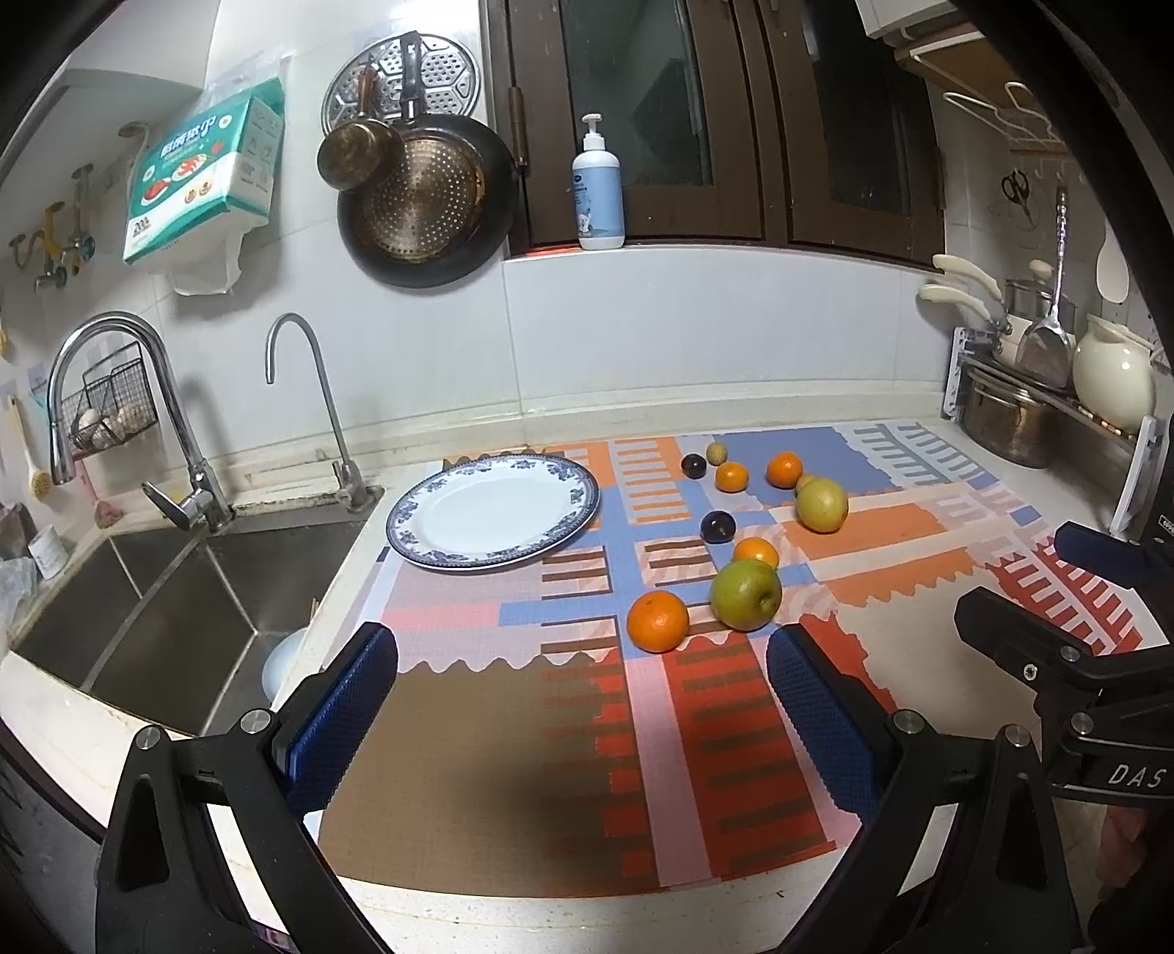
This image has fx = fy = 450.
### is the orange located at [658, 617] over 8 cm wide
No.

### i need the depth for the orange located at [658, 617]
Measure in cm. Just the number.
27.6

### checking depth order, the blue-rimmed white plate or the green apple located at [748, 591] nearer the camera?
green apple

